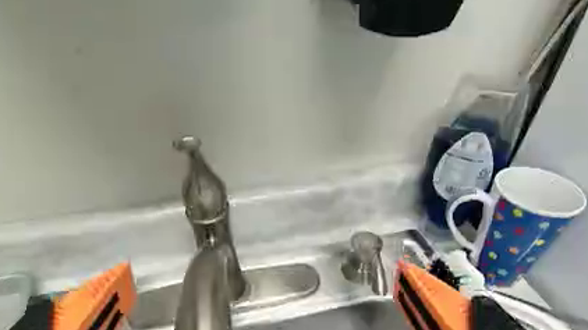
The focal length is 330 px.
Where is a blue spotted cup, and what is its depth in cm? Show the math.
Position in the image: (531, 206)
Endpoints: (493, 182), (545, 249)
Size in the image = √((545 − 493)² + (249 − 182)²) = 85 px
Actual size ≈ 9.6 cm
Distance = focal length × actual size / size in the image = 330 × 9.6 / 85 = 37.3 cm
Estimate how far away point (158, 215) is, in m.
0.456
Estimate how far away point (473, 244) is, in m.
0.447
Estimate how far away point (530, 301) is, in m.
0.427
